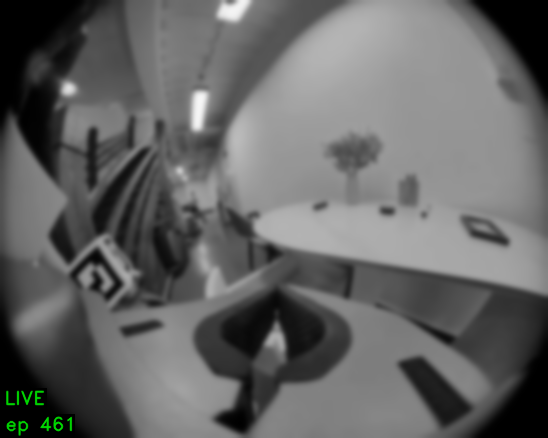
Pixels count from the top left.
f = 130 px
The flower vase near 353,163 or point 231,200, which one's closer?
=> the flower vase near 353,163
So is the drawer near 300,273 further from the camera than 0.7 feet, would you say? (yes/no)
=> yes
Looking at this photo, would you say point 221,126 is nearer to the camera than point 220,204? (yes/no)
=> yes
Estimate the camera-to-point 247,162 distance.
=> 6.2 feet
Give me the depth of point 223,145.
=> 9.3 feet
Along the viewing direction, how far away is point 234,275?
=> 4.7 feet
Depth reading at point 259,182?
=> 5.6 feet
